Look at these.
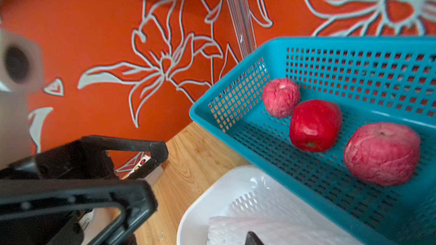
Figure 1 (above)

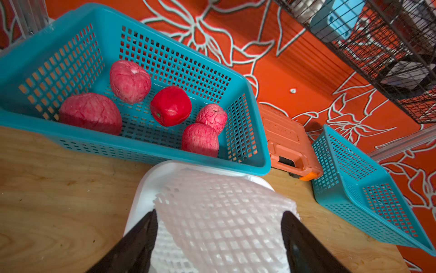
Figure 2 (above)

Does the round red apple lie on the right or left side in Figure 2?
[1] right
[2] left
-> 2
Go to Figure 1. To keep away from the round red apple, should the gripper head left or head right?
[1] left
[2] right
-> 1
